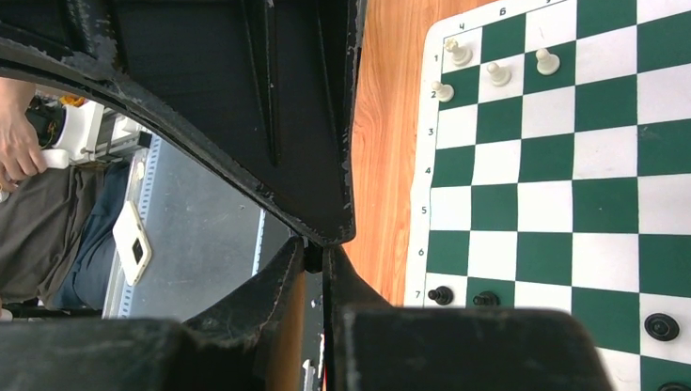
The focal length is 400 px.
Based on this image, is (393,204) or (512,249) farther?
(393,204)

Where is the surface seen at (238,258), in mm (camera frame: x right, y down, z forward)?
(-141, 83, 524)

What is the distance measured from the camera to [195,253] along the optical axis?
59.5 cm

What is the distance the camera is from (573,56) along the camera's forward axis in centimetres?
31.1

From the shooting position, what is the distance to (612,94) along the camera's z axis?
28.8cm

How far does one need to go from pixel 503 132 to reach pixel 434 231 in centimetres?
9.9

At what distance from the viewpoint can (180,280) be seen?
60.6 centimetres

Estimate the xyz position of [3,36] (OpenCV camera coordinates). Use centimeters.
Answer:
(-6.2, -2.9, 7.0)

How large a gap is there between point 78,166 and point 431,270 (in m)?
1.007

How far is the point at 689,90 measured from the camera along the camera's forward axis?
0.858ft

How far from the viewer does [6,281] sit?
0.872 metres

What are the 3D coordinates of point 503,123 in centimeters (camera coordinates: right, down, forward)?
(12.9, -5.9, 33.5)

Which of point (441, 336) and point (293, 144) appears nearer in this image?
point (441, 336)

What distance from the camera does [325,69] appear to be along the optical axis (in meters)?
0.118

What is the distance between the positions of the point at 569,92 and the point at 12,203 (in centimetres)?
109.4

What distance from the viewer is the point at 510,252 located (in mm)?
309

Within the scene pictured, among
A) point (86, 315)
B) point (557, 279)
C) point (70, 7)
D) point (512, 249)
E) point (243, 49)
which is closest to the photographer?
point (70, 7)

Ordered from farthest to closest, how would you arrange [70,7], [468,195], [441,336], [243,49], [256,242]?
[256,242]
[468,195]
[243,49]
[70,7]
[441,336]

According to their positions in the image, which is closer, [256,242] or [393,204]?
[393,204]

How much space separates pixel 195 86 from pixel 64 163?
103.1cm

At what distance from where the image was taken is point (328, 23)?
112 millimetres

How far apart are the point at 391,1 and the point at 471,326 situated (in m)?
0.471

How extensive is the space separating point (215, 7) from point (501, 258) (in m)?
0.278
